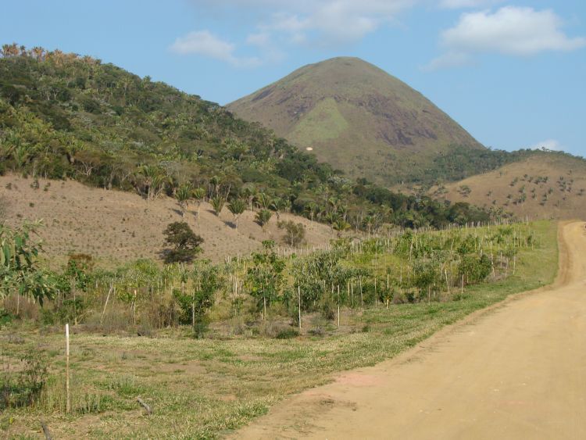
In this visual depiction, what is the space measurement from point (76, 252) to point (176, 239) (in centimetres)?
974

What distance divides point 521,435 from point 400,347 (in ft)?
21.7

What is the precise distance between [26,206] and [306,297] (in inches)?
1643

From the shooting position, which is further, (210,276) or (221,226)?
(221,226)

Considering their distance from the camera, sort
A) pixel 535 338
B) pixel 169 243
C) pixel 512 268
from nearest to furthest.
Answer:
pixel 535 338
pixel 512 268
pixel 169 243

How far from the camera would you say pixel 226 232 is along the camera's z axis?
7075cm

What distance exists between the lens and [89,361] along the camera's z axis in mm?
16078

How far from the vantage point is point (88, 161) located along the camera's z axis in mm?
70062

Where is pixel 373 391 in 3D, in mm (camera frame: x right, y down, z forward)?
(1559, 3299, 11141)

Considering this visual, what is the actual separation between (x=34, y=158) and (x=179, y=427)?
208 ft

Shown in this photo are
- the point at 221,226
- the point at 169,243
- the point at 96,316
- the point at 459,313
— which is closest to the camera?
the point at 459,313

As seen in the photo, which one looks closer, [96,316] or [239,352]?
[239,352]

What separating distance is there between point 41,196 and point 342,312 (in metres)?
45.0

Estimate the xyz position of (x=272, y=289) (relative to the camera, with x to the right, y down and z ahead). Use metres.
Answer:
(-0.96, 3.22, 26.75)

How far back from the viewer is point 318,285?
89.6 ft

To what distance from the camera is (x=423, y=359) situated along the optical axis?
14.0m

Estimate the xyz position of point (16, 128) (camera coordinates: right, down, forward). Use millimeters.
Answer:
(-35889, -11845, 74875)

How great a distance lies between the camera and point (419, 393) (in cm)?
1096

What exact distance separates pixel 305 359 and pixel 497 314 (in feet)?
30.1

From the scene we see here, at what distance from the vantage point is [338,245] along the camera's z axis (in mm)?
54188

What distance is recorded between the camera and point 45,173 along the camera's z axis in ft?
216

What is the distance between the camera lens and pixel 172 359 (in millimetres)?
16625

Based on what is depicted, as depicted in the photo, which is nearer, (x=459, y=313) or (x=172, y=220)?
(x=459, y=313)
